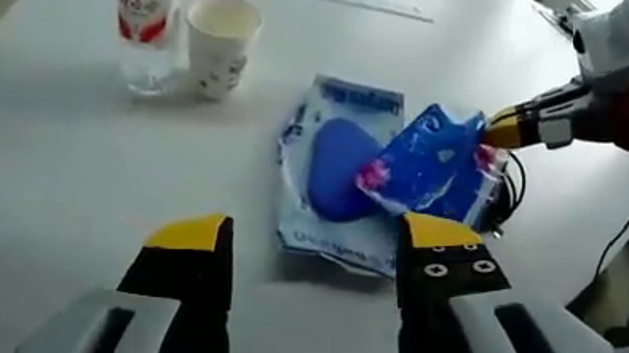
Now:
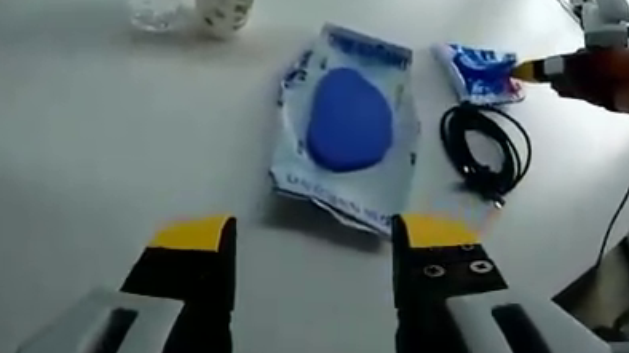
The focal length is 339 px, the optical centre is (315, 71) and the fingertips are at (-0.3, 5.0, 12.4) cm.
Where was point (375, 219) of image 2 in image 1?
[381, 264]
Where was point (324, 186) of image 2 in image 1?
[330, 238]
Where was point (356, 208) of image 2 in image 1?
[362, 256]
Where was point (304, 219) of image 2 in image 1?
[311, 272]
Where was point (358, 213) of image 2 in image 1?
[364, 260]
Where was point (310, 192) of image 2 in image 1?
[317, 246]
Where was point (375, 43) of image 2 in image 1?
[367, 91]
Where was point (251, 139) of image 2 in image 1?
[254, 198]
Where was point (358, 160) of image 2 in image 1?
[359, 208]
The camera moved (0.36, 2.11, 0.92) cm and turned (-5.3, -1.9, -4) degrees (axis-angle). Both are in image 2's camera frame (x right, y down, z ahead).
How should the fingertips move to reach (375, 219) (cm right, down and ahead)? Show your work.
Match in image 1: (381, 264)
Lens distortion: too large to triangulate
Estimated depth ≈ 21.5 cm
Right of the camera ≈ 4.2 cm
Down from the camera ≈ 10.2 cm
From the fingertips = (right, down, depth) − fingertips = (4.2, 10.2, 21.5) − (-0.3, 5.0, 12.4) = (4.5, 5.2, 9.1) cm
Between the fingers? no
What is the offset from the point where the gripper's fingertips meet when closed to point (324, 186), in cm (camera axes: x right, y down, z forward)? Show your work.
Match in image 1: (330, 238)
Lens distortion: too large to triangulate
Estimated depth ≈ 22.3 cm
Right of the camera ≈ 0.7 cm
Down from the camera ≈ 7.9 cm
From the fingertips = (right, down, depth) − fingertips = (0.7, 7.9, 22.3) − (-0.3, 5.0, 12.4) = (1.0, 2.9, 9.9) cm
Between the fingers? no
